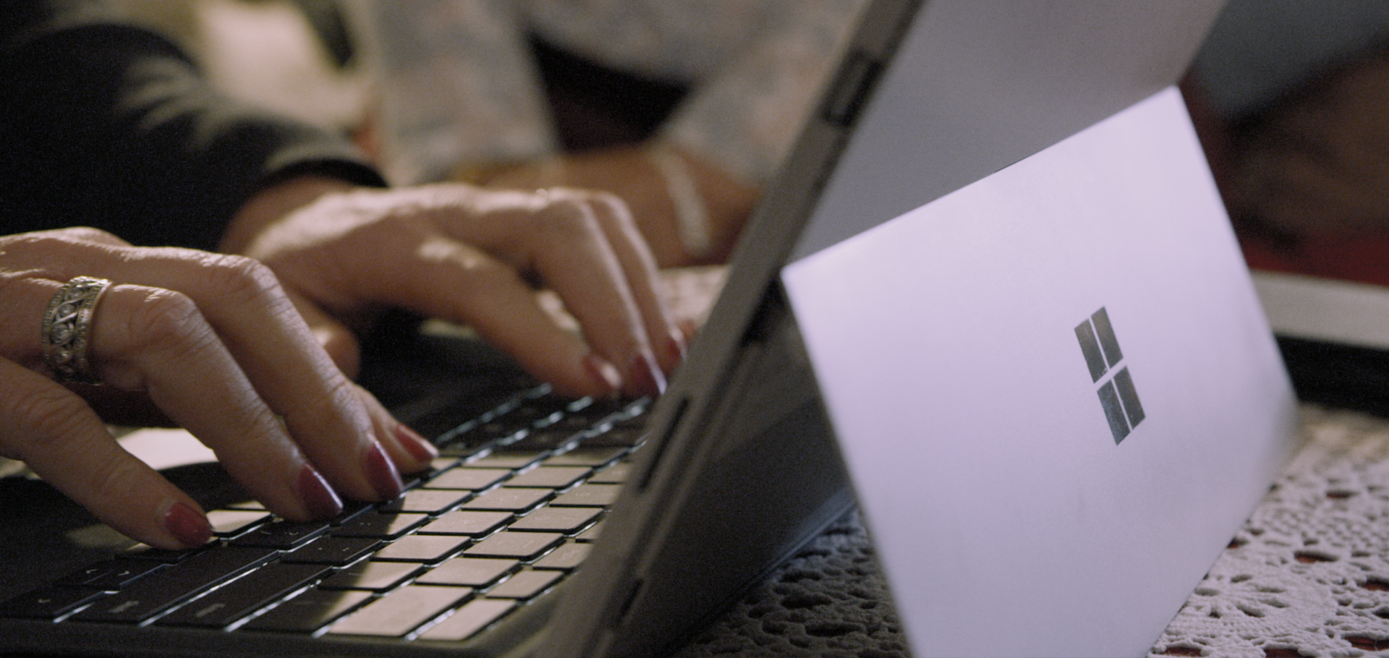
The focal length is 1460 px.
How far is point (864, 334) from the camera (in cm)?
19.4
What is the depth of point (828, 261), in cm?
19.4
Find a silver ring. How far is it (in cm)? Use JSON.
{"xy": [71, 329], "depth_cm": 27.3}
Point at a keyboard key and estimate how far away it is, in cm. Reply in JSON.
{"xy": [173, 585], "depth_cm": 23.7}
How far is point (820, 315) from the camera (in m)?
0.189
